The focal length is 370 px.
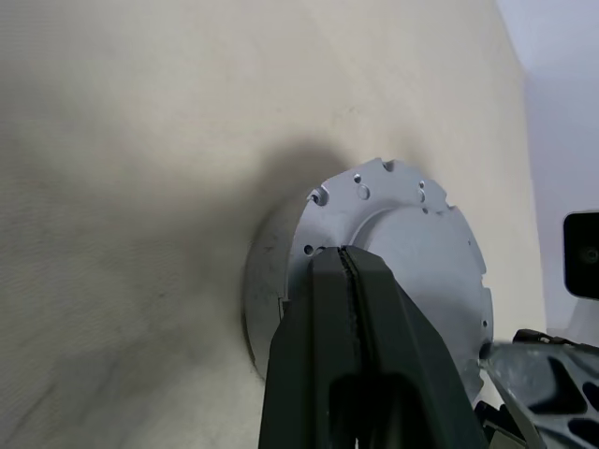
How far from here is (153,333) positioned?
0.097 m

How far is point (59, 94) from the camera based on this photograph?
0.083m

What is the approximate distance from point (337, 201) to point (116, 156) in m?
0.062

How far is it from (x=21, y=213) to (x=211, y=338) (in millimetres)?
59

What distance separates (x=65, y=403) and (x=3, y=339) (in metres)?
0.020

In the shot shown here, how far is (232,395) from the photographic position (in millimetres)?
113

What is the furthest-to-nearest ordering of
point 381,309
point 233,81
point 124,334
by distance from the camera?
point 233,81
point 124,334
point 381,309

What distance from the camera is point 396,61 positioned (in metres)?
0.226

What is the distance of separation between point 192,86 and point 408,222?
8.2 centimetres

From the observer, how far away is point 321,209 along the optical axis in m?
0.108

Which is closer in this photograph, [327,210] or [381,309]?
[381,309]

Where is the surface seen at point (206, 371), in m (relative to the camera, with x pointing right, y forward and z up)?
(-0.027, 0.107, -0.042)

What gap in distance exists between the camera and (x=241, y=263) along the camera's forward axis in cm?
12.1

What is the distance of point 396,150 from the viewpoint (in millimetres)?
212

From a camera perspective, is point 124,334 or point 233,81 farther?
point 233,81

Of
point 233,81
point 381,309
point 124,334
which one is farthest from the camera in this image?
point 233,81

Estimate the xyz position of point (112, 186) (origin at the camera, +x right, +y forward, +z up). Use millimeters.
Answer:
(-46, 91, 10)

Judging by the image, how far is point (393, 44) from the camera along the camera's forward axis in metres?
0.224

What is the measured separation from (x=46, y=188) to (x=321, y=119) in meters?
0.111

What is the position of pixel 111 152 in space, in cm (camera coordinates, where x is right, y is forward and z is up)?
(-4.7, 9.1, 1.8)

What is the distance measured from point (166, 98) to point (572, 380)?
0.149 metres

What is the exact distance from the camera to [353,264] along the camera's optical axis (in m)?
0.083
